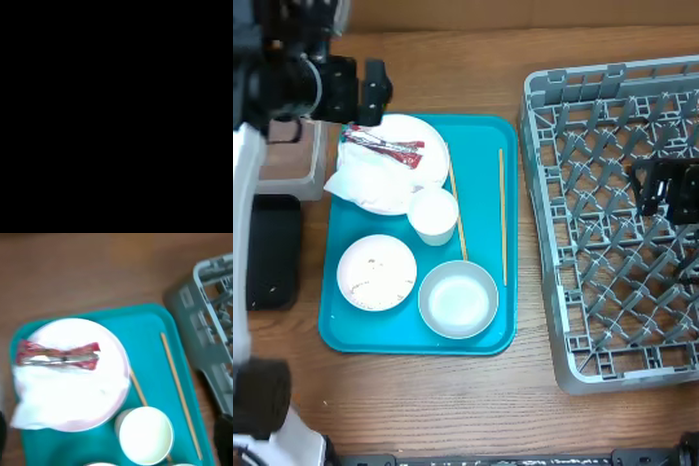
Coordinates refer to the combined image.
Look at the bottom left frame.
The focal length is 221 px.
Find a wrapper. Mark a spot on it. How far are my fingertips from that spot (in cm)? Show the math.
Where the fingertips would meet: at (108, 423), depth: about 9.5 cm
Wrapper: at (57, 355), depth: about 34.8 cm
Forward = object depth - fingertip depth = 34.8 - 9.5 = 25.3 cm
Right of the fingertips: about -8.3 cm
Down from the fingertips: about -1.8 cm
Distance = sqrt(forward^2 + right^2 + down^2) = sqrt(25.3^2 + (-8.3)^2 + (-1.8)^2) = 26.7 cm
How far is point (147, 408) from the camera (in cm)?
31.0
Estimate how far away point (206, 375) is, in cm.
40.0
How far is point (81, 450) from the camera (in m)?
0.362
